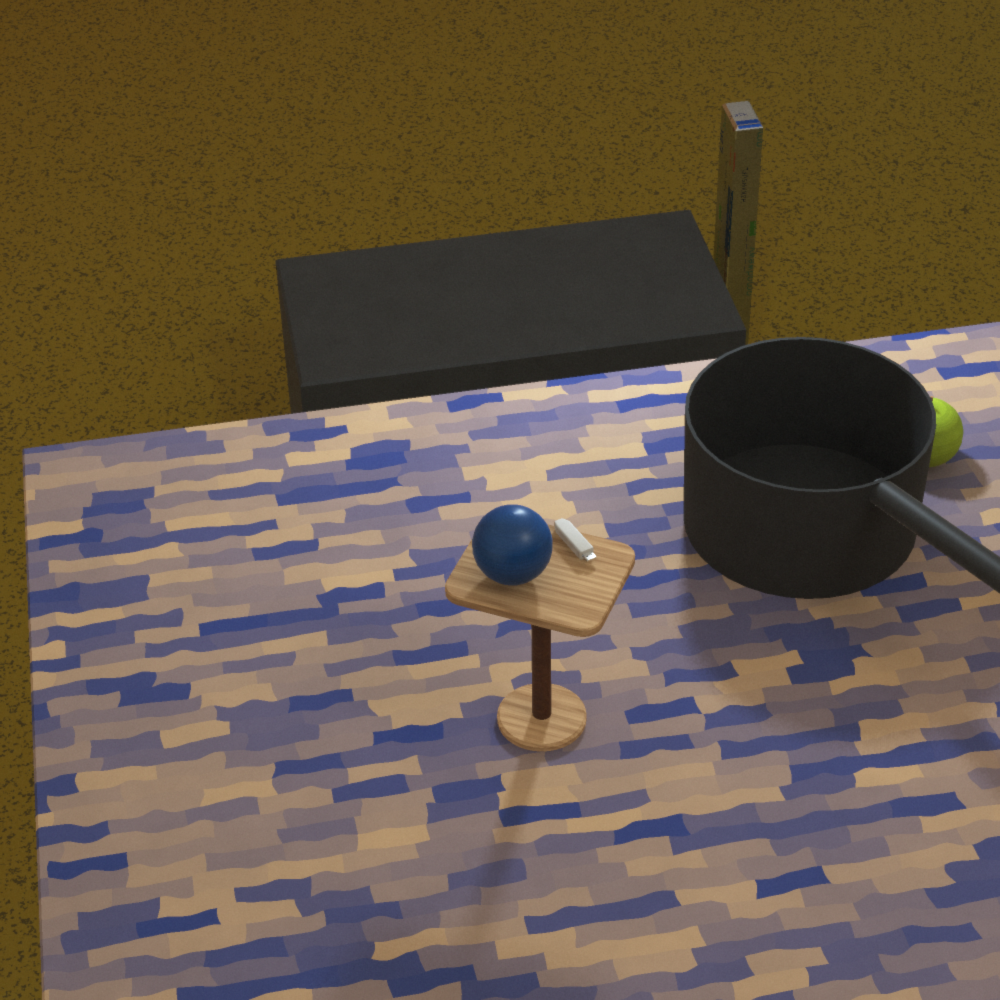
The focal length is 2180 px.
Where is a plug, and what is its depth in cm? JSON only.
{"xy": [574, 540], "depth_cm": 156.1}
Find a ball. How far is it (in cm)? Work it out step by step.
Position in the image: (512, 544)
Opposite edges: (483, 516), (540, 572)
Span in the image = √((540 − 483)² + (572 − 516)²) = 80 px
Physical span ≈ 5.5 cm
Distance from the camera = focal length × physical span ÷ span in the image = 2180 × 5.5 ÷ 80 = 149.9 cm
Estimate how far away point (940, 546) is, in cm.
161.2
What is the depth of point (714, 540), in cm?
175.6
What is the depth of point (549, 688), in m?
1.62
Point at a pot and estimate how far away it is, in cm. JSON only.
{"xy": [818, 443], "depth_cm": 188.4}
